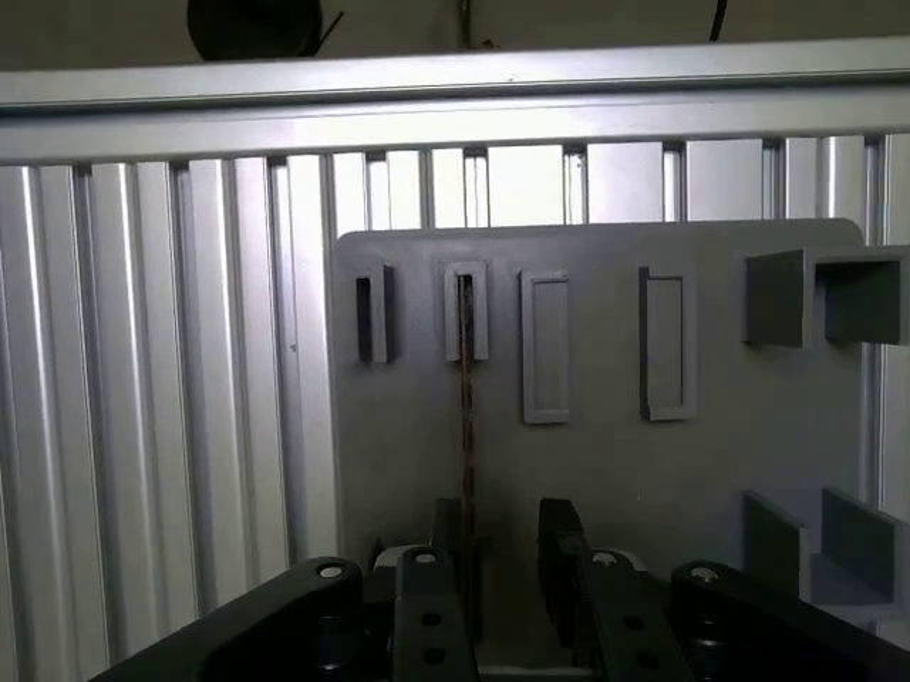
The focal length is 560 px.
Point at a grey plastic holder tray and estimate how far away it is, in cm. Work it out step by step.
Position in the image: (627, 404)
Edge pixels: (340, 452), (859, 435)
Size in pixels = √((859 − 340)² + (452 − 435)²) = 519 px
True size ≈ 20.4 cm
Depth = focal length × true size ÷ size in pixels = 560 × 20.4 ÷ 519 = 22.0 cm
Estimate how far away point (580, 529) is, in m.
0.135
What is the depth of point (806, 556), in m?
0.186
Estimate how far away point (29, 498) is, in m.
0.233
